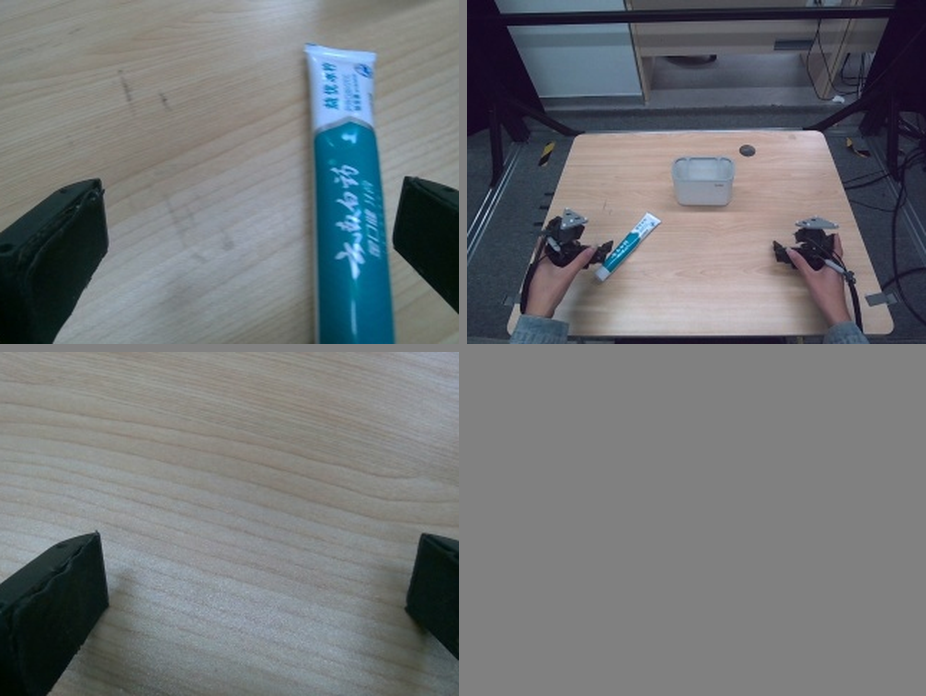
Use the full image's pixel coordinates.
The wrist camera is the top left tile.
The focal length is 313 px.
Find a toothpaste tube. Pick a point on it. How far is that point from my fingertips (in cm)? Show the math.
Where the fingertips would meet: pixel (243, 193), depth ≈ 11.4 cm
Toothpaste tube: pixel (346, 215), depth ≈ 13.9 cm
Forward = object depth - fingertip depth = 13.9 - 11.4 = 2.5 cm
Right of the fingertips ≈ 4.8 cm
Down from the fingertips ≈ 1.2 cm
Distance = sqrt(forward^2 + right^2 + down^2) = sqrt(2.5^2 + 4.8^2 + 1.2^2) = 5.5 cm
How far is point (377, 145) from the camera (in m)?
0.181
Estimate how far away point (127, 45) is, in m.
0.226
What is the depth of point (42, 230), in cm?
6.3
